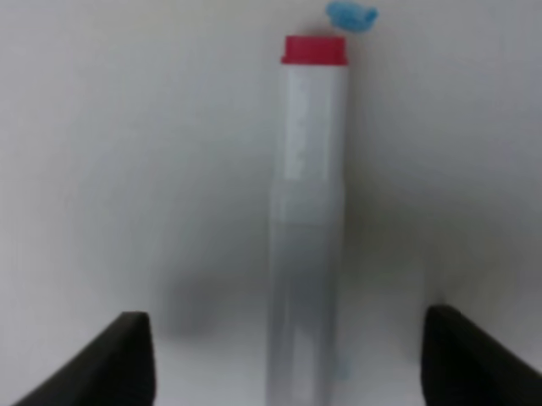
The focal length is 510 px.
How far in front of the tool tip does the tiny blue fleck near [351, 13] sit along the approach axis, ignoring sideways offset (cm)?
2 cm or so.
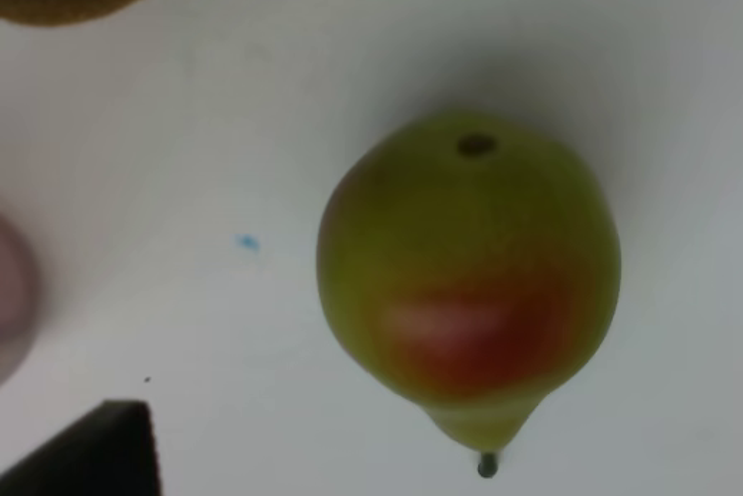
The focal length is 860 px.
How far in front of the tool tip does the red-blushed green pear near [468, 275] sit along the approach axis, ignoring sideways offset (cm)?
5 cm or so.
